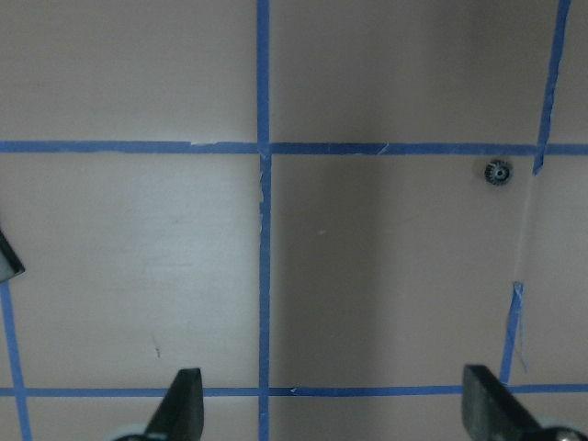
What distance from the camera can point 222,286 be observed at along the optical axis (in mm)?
401

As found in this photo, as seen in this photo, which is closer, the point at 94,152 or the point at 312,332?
the point at 94,152

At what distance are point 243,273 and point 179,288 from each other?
61mm

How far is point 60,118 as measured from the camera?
1.177ft

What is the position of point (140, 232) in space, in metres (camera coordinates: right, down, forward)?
(-0.141, 0.010, 0.386)

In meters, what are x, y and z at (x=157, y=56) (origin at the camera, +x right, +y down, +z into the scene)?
(-0.114, -0.136, 0.349)

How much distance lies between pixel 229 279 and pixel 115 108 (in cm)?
17.9

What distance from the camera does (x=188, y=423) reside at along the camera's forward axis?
12.7cm

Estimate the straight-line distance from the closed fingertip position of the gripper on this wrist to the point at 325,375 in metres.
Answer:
0.284

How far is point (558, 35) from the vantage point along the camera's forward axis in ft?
1.155

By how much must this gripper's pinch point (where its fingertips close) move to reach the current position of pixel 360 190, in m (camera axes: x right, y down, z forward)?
(0.045, -0.086, 0.221)

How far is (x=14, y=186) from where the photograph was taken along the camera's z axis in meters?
0.372

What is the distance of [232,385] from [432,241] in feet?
0.792

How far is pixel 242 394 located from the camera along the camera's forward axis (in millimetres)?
430

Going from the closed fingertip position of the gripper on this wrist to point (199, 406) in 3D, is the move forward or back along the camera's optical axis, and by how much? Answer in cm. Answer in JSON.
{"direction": "back", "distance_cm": 2.0}

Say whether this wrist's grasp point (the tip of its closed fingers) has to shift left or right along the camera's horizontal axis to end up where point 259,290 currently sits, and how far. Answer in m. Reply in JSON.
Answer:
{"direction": "left", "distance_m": 0.047}

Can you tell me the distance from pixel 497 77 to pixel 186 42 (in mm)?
261

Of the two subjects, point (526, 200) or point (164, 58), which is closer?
point (164, 58)

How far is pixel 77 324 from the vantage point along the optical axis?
406mm

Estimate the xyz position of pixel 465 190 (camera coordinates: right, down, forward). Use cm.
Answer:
(15.2, -2.8, 38.3)

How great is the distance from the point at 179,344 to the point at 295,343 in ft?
0.369

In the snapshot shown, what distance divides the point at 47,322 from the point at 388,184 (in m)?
0.345

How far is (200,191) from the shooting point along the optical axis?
0.377 m

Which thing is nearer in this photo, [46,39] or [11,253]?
[46,39]

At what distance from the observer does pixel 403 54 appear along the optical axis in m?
0.353
